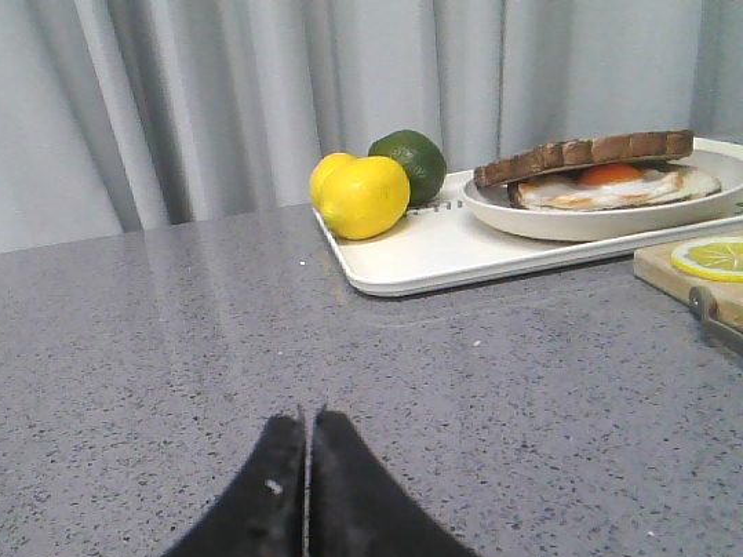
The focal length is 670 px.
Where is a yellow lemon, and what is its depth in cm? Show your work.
Position in the image: (364, 193)
Edge pixels: (323, 218), (407, 176)
Size in pixels = sqrt((407 - 323)**2 + (218 - 176)**2) = 94 px
Actual size ~ 7.7 cm
Depth = focal length * actual size / size in pixels = 670 * 7.7 / 94 = 54.9 cm
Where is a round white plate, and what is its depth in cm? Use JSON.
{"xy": [527, 224], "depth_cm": 46.2}
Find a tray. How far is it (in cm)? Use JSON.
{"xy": [437, 248], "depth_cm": 50.4}
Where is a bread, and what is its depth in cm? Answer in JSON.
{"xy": [649, 145], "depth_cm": 48.1}
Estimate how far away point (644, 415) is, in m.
0.27
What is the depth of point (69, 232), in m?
0.71
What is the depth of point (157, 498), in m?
0.27
